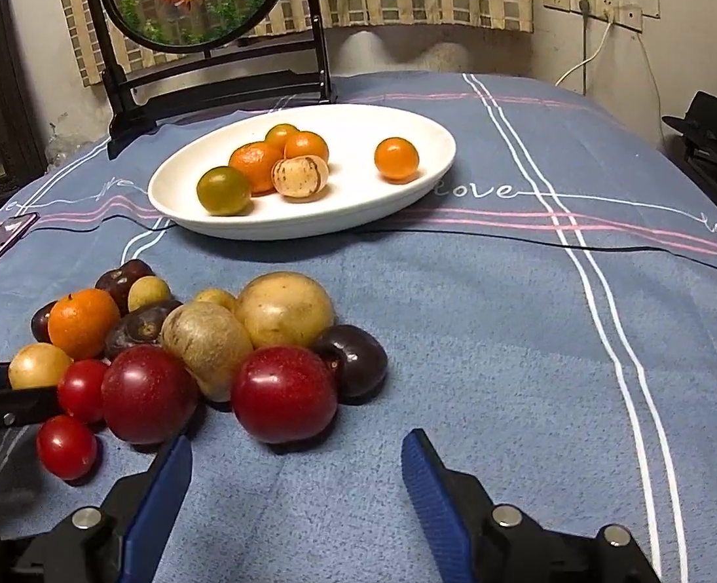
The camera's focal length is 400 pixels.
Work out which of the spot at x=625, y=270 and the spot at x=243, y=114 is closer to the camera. spot at x=625, y=270
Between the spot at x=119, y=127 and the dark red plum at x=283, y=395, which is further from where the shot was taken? spot at x=119, y=127
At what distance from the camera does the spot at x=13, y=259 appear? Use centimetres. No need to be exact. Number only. 30
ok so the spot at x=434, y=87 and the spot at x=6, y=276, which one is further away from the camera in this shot spot at x=434, y=87
